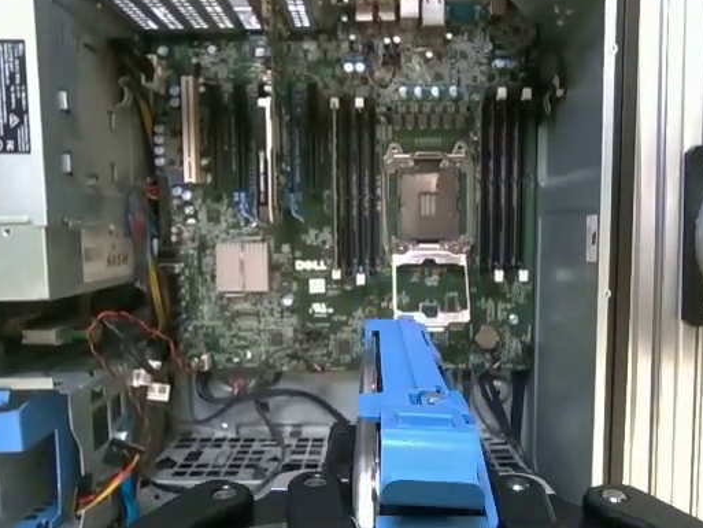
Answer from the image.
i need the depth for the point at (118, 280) 41.5 centimeters
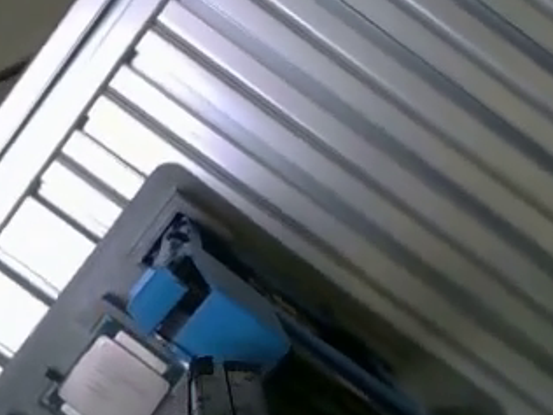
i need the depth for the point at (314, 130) 34.6 centimeters
